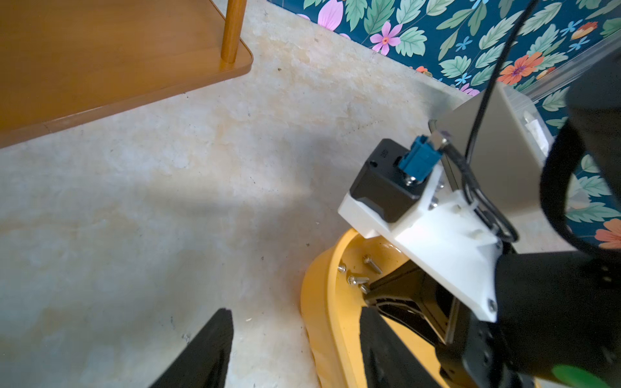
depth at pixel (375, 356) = 3.1 in
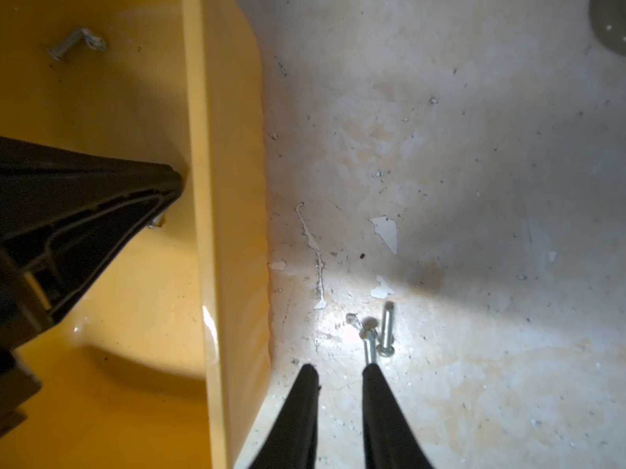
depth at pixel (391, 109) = 5.0 in
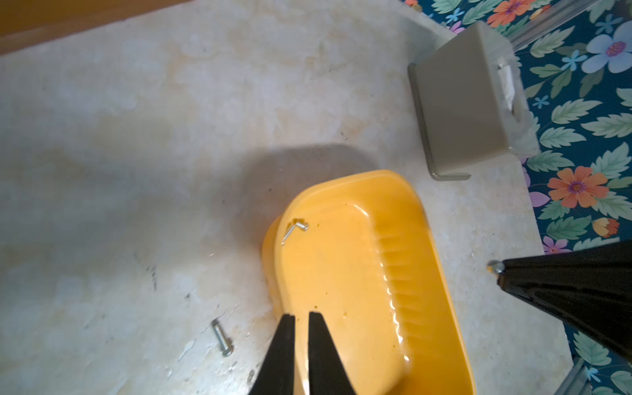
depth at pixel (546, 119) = 21.3 in
